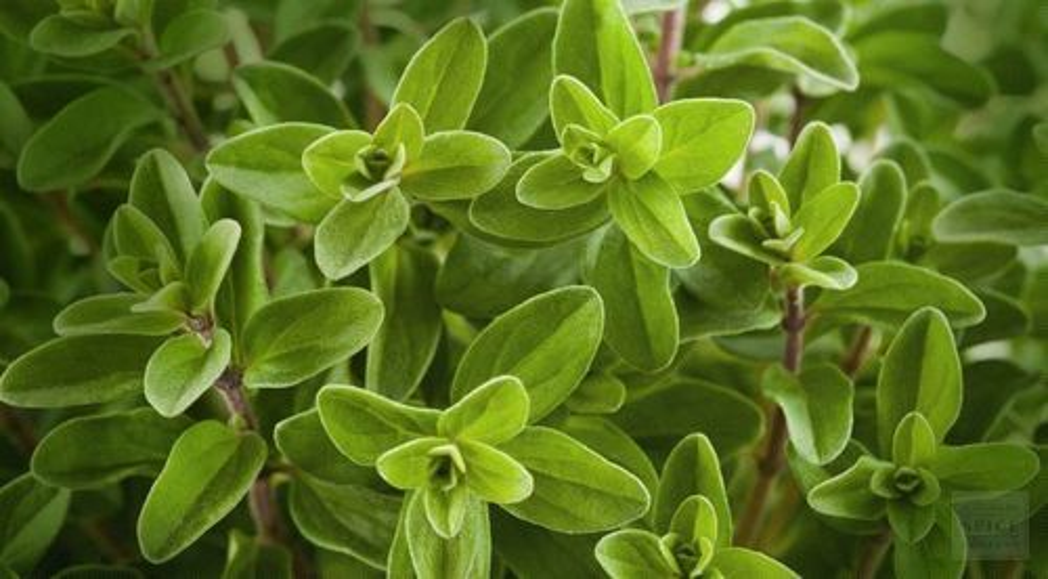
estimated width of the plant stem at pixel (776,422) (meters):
0.002
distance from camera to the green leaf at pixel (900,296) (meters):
0.202
